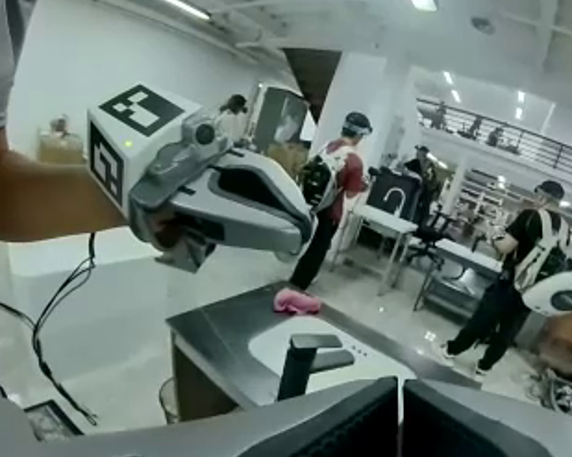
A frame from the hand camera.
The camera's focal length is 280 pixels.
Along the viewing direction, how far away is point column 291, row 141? About 457.7 centimeters.
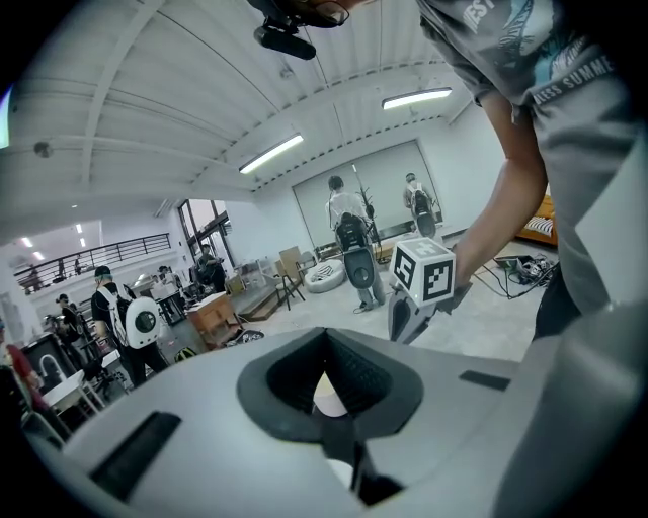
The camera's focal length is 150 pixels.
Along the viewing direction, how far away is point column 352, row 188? About 362.5 centimeters.
